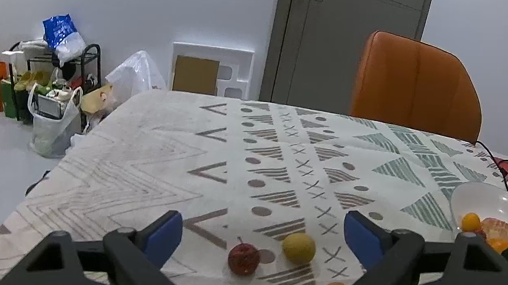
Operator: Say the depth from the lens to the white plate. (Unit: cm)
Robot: 32.3 cm
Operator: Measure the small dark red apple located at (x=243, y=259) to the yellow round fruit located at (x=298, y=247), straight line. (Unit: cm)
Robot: 4.6 cm
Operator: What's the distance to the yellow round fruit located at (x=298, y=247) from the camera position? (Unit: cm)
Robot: 23.4 cm
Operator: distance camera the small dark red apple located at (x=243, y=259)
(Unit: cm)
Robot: 21.7 cm
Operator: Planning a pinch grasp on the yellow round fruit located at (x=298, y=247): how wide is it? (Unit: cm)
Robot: 2.7 cm
